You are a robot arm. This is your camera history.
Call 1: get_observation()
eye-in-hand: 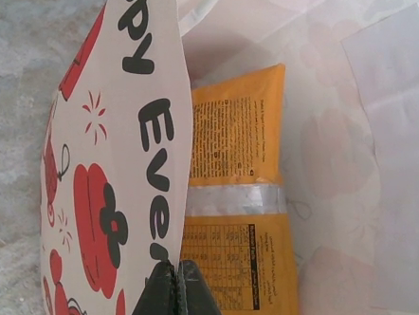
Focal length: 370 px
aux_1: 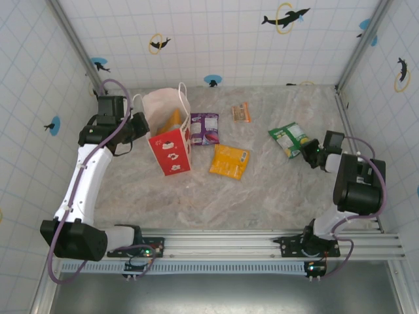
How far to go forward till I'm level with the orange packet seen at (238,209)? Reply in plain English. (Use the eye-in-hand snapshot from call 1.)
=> It's 0.101 m.
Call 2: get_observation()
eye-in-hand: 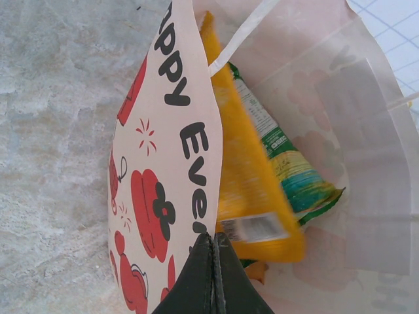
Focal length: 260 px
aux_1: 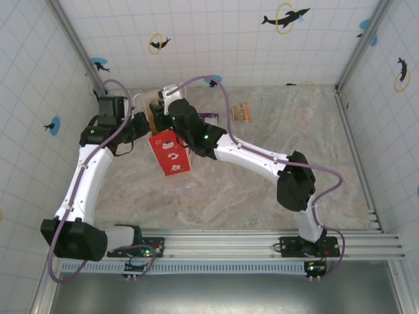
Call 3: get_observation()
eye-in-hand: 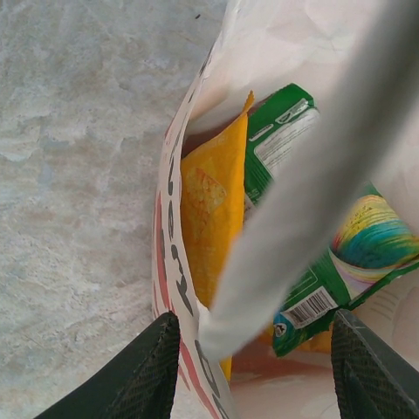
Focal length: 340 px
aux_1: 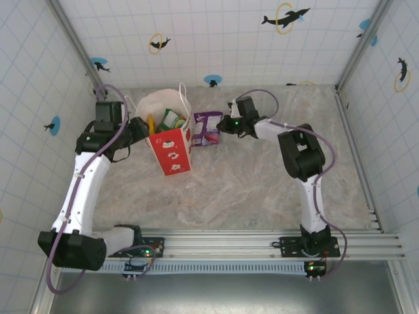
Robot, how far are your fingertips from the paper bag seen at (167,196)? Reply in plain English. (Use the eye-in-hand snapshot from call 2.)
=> 0.046 m.
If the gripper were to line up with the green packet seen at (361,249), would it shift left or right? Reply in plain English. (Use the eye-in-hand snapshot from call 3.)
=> That's right.
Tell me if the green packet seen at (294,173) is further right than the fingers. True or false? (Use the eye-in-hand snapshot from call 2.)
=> true
